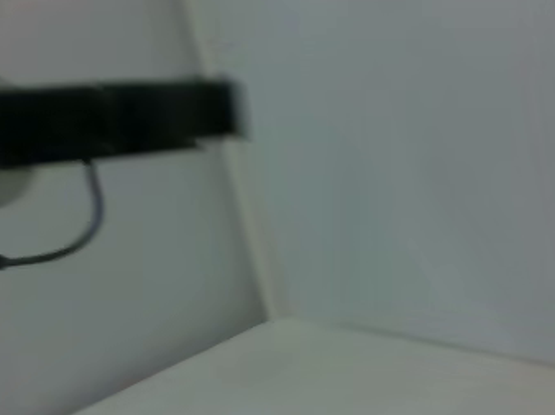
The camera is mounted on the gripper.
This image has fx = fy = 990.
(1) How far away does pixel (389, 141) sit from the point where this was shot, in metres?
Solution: Approx. 0.754 m
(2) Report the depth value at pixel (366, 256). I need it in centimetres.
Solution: Approx. 82.6 cm
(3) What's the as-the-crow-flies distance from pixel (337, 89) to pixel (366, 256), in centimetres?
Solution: Approx. 14.1 cm
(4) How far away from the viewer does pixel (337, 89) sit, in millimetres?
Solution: Approx. 784 mm
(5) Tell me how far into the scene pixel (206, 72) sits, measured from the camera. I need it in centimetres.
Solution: Approx. 94.7 cm
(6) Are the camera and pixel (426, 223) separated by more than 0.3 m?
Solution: Yes
